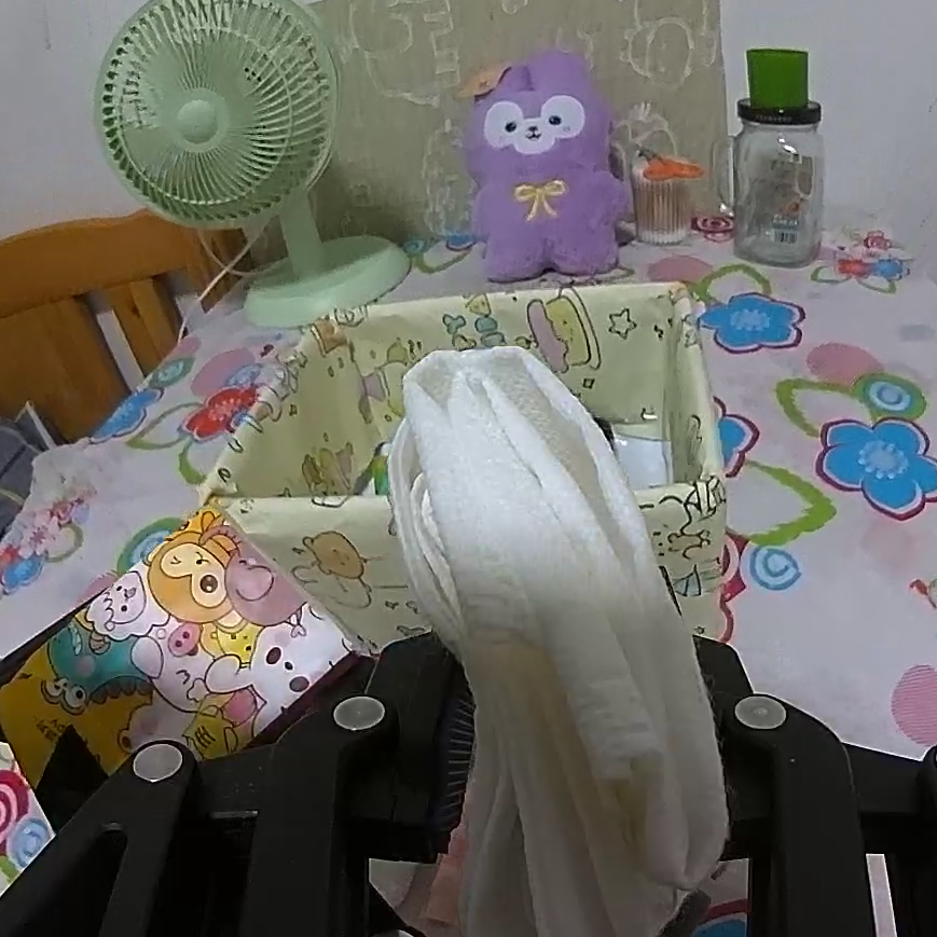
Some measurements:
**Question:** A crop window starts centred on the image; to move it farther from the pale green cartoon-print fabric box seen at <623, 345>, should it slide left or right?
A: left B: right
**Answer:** A

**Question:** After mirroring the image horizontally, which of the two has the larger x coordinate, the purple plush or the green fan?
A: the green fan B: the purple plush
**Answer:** A

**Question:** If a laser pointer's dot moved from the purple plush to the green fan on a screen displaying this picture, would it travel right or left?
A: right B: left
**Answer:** B

